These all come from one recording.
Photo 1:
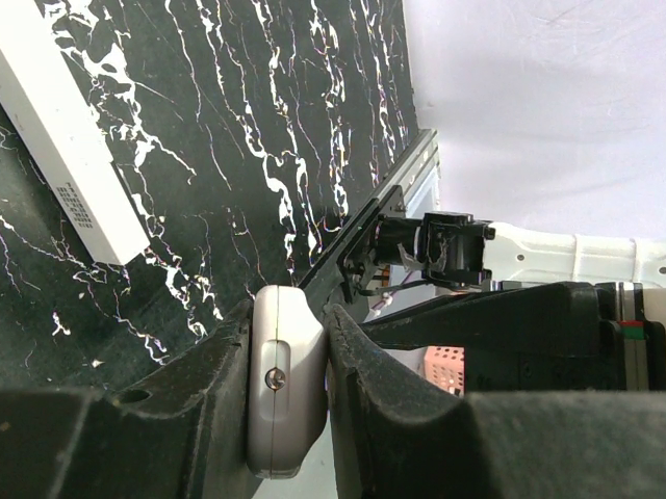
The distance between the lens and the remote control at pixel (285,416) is 10.7 cm.
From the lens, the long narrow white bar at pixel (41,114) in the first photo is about 18.9 cm away.
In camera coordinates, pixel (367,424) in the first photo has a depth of 6.1 cm.
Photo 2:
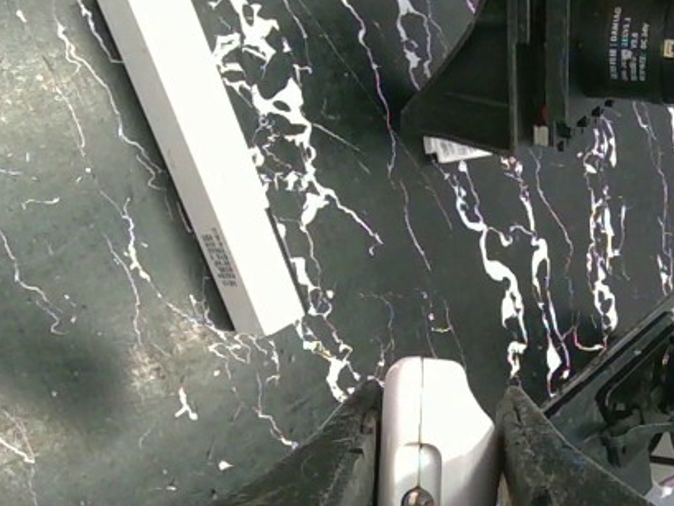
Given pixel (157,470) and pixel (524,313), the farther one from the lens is pixel (524,313).
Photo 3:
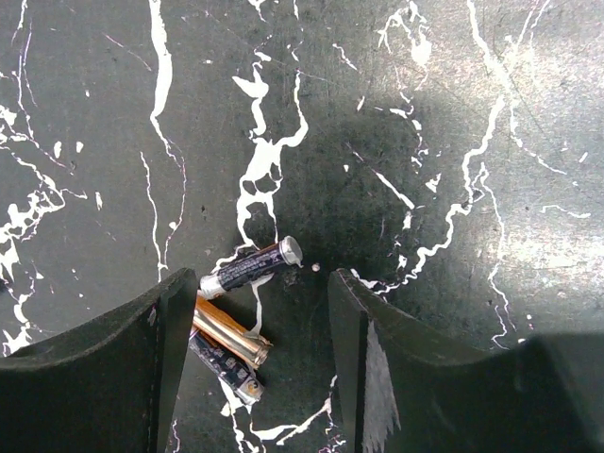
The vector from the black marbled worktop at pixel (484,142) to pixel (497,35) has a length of 3.1 cm.
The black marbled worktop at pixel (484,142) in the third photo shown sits 13.3 cm from the camera.
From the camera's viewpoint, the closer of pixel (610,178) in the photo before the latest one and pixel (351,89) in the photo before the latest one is pixel (351,89) in the photo before the latest one.
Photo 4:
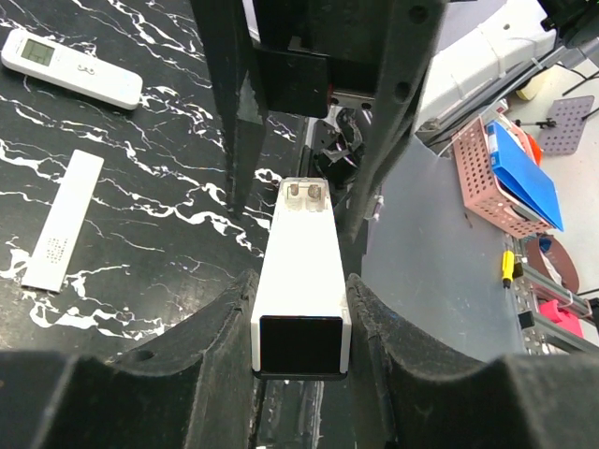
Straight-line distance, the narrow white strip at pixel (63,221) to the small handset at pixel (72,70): 17.4 cm.
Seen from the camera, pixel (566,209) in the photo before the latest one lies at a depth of 13.2 cm.
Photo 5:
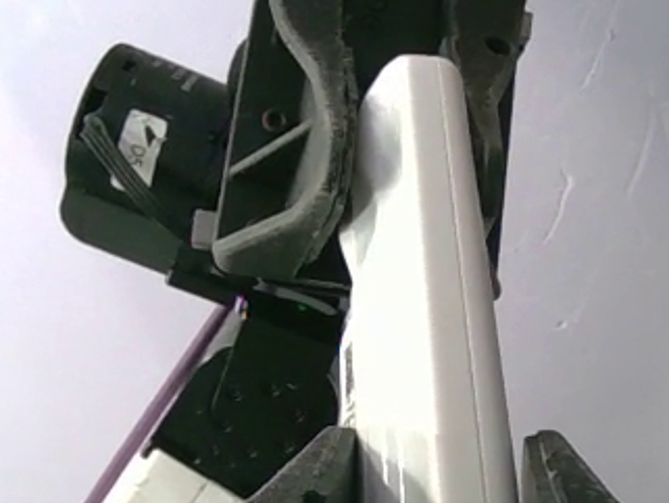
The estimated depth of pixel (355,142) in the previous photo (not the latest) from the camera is 52.3 cm.
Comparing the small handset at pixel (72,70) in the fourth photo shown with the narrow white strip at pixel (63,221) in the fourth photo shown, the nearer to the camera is the narrow white strip.
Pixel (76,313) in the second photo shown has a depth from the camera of 29.9 cm.
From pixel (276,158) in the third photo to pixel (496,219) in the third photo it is 7.8 cm.
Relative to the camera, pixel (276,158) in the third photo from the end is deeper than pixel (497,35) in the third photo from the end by 2.5 cm.
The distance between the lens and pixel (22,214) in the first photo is 21.1 cm.
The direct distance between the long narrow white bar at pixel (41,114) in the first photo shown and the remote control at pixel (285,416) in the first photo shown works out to 17.6 cm.
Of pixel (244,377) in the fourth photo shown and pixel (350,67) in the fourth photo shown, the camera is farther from pixel (350,67) in the fourth photo shown.
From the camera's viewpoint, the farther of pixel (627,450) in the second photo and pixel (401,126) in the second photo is pixel (627,450) in the second photo.
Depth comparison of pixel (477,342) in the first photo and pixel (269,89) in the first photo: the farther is pixel (269,89) in the first photo.
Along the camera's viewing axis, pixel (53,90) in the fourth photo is 43.8 cm out.
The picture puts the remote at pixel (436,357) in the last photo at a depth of 13.7 cm.
